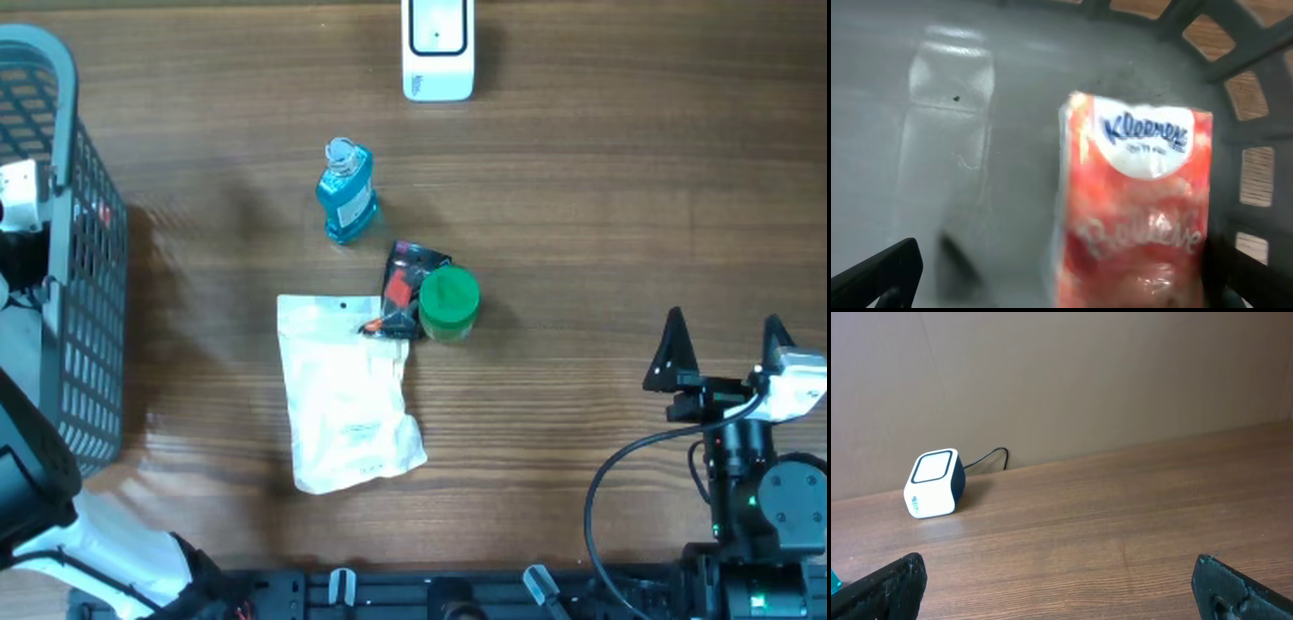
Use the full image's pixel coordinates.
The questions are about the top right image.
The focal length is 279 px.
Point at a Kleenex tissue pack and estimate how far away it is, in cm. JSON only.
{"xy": [1138, 213], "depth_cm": 8.4}
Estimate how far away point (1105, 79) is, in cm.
11.6
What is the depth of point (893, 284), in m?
0.081
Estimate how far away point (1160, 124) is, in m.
0.086
